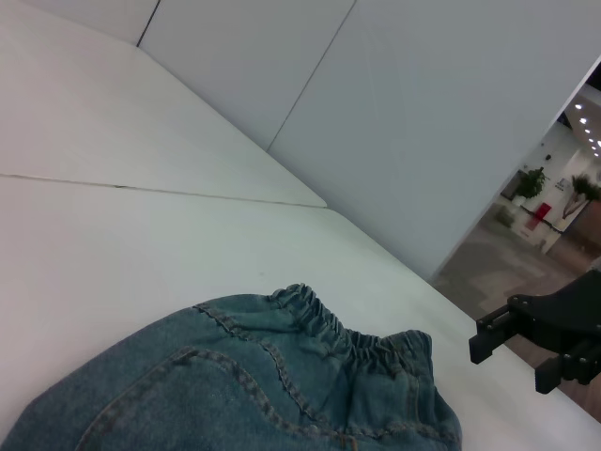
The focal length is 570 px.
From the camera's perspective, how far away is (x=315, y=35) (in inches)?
39.00

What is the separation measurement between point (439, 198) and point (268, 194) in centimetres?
27.3

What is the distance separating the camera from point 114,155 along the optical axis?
0.631m

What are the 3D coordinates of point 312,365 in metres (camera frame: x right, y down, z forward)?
(0.013, 0.102, 0.424)

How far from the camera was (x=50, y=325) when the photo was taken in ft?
1.132

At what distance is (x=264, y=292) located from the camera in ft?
1.772

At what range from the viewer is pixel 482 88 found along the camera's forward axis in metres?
0.857

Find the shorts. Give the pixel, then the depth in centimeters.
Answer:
[263,384], 36.1 centimeters

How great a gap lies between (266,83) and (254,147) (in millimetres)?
120

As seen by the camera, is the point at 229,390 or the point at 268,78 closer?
the point at 229,390

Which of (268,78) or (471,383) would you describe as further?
(268,78)

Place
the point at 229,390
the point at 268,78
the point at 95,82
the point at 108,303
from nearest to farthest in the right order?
the point at 229,390, the point at 108,303, the point at 95,82, the point at 268,78

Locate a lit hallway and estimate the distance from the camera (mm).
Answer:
(554, 206), 5525 mm

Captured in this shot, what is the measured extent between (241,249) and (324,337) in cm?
17.4

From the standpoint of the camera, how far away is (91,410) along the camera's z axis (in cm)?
28.4

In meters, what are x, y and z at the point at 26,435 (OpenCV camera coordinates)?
(-0.122, 0.094, 0.263)

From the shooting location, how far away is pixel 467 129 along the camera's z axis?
2.857 feet

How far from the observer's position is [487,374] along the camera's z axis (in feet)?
2.262

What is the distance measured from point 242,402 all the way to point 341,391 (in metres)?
0.107
